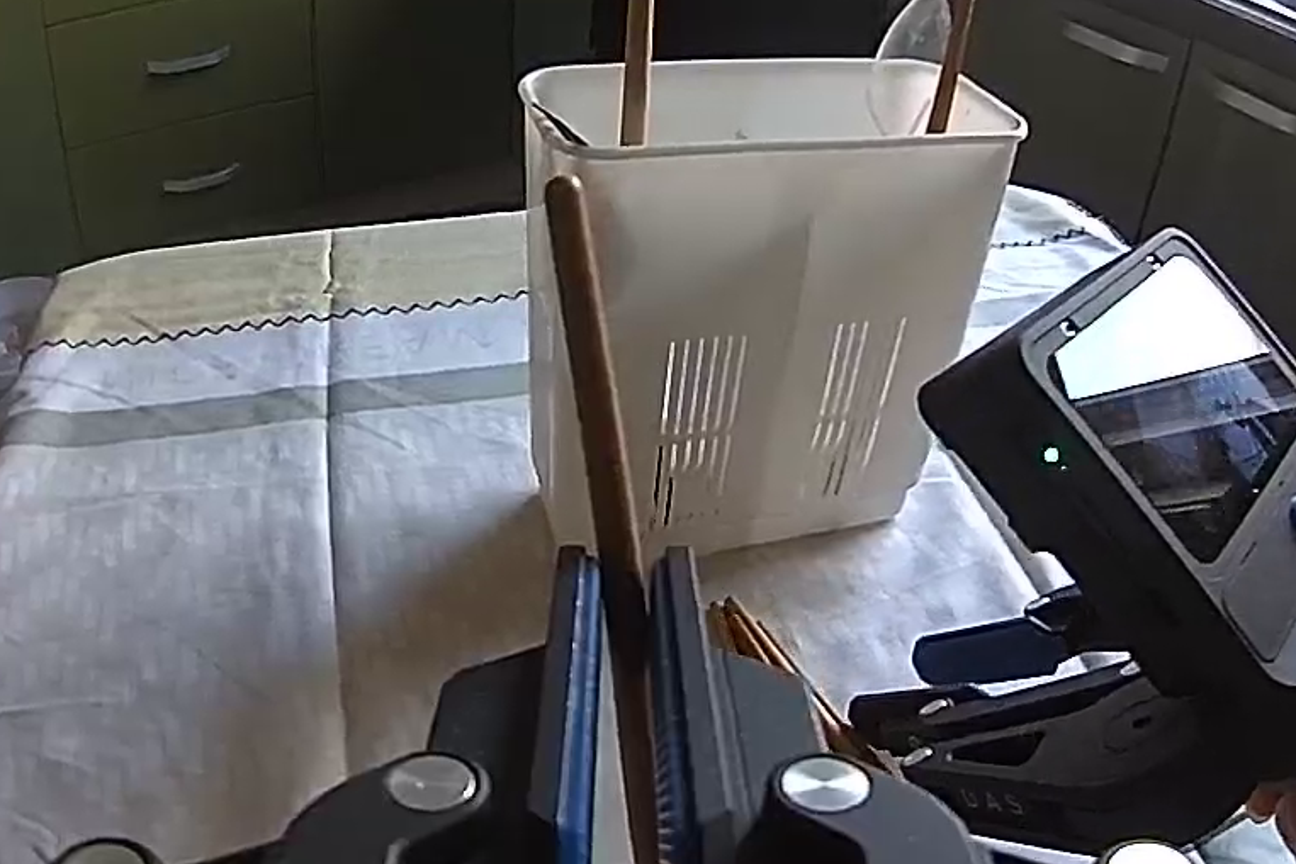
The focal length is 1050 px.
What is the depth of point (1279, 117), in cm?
82.2
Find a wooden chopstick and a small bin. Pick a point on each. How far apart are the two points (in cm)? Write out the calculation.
Wooden chopstick: pixel (943, 100), depth ≈ 31.3 cm
Small bin: pixel (792, 262), depth ≈ 29.1 cm
Difference in the image plane ≈ 7.5 cm
Depth difference = 31.3 − 29.1 = 2.2 cm
Total distance = √(difference in the image plane² + depth difference²) = √(7.5² + 2.2²) = 7.8 cm
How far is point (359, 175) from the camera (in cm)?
193.3
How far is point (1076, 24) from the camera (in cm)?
98.7
